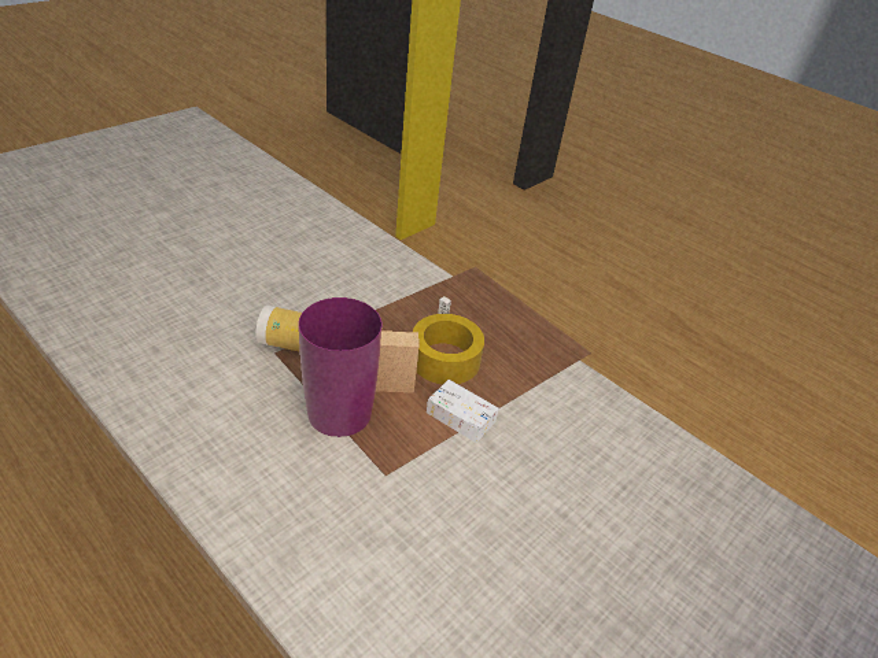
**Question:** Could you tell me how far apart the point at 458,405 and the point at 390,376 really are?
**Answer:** 4in

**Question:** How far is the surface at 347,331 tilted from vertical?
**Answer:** 1 deg

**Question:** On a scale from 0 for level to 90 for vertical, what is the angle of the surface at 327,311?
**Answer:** 90 deg

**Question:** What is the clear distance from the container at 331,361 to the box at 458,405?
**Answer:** 3in

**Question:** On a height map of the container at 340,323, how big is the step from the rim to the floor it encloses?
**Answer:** 6in

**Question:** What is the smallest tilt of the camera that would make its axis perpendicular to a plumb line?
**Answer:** 40 deg

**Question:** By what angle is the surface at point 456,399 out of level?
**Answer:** 0 deg

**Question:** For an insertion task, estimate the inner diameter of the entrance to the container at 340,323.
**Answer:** 4in

